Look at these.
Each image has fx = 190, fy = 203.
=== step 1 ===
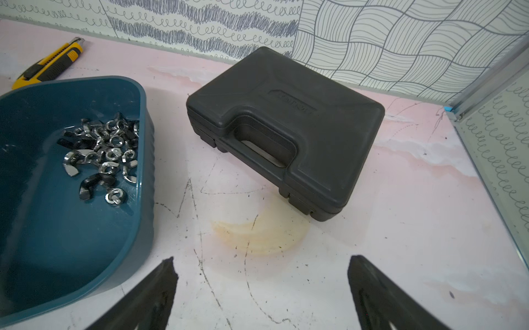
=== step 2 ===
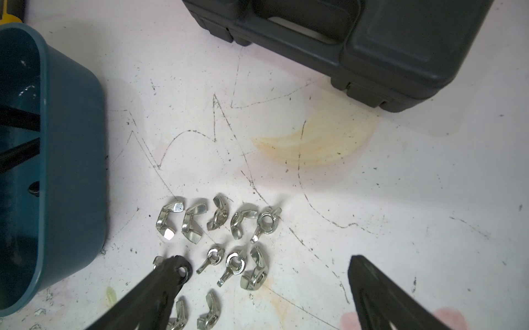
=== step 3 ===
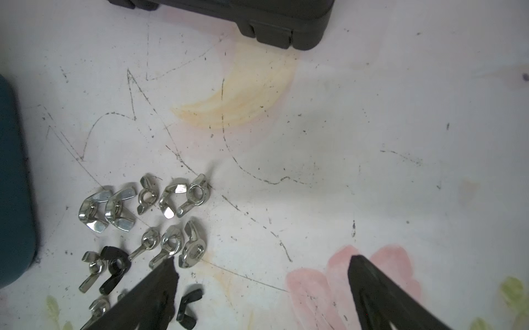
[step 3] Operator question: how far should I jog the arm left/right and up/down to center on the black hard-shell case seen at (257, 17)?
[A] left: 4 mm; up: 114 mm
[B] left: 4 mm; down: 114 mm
A
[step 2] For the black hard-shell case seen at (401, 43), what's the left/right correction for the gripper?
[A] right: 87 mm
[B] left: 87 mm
A
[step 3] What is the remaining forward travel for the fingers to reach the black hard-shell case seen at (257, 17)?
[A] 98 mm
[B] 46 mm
A
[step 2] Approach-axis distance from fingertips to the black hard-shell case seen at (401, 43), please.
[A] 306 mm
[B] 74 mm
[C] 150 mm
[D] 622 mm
B
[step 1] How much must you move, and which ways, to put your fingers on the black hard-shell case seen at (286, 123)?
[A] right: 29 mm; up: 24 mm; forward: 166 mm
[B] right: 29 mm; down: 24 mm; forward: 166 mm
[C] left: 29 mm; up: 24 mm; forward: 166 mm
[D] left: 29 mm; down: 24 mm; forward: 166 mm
A
